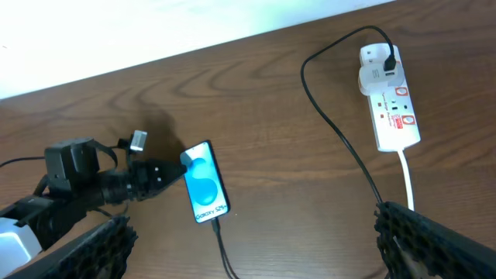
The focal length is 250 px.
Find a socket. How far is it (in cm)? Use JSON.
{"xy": [390, 101], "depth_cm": 44.1}
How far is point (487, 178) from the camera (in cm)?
39.2
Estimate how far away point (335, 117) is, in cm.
48.8
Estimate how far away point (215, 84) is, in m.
0.590
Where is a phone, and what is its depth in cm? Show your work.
Location: (209, 201)
Opposite edges: (192, 147), (214, 217)
Apparent size = √((214 − 192)² + (217 − 147)²) = 73 px
Actual size ≈ 15.7 cm
Distance from the camera = focal length × actual size ÷ apparent size = 250 × 15.7 ÷ 73 = 53.8 cm
